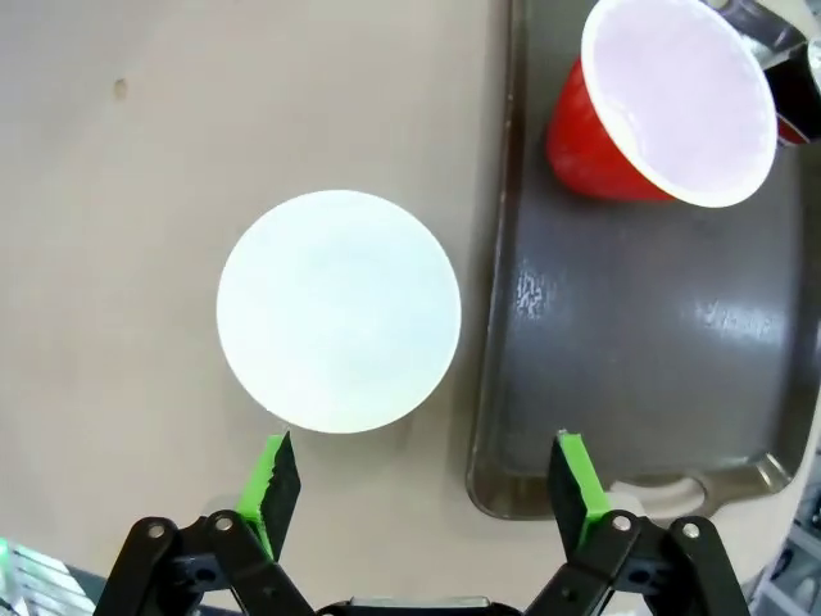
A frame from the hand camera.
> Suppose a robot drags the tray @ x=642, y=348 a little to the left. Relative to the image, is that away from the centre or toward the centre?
toward the centre
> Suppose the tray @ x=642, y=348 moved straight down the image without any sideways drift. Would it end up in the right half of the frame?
yes
